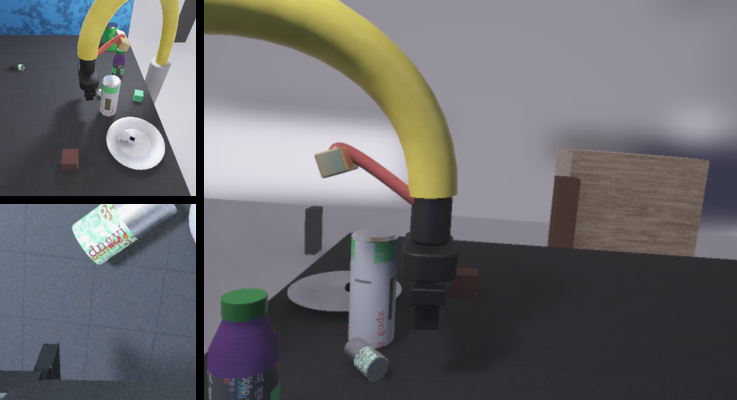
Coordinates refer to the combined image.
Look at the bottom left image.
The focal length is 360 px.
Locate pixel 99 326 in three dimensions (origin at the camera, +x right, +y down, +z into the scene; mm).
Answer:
(1, 16, 226)

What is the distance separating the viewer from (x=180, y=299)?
0.215 m

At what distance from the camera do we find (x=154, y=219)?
0.177m

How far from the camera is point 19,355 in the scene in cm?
23.9

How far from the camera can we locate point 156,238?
20.3 cm

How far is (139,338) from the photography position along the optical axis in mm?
227

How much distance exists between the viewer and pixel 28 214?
0.203 metres

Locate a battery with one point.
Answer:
[124,217]

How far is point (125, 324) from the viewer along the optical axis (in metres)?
0.224

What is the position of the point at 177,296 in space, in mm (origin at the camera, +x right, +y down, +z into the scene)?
(48, -4, 215)

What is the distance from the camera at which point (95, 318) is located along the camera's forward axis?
0.225 metres
